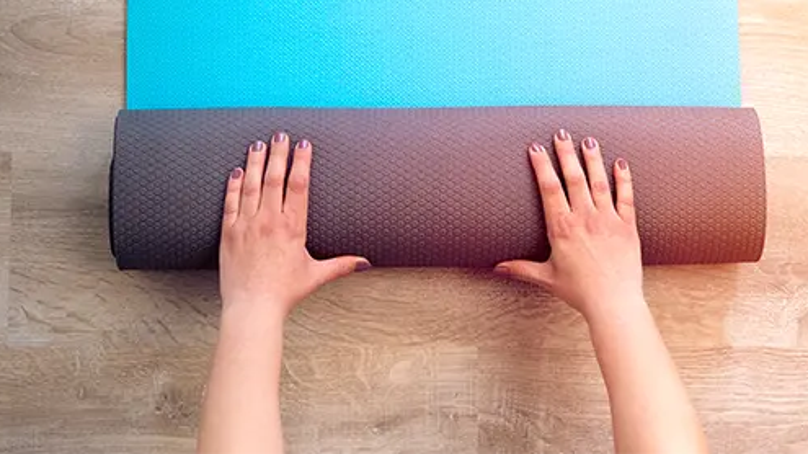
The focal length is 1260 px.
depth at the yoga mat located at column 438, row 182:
1174 millimetres
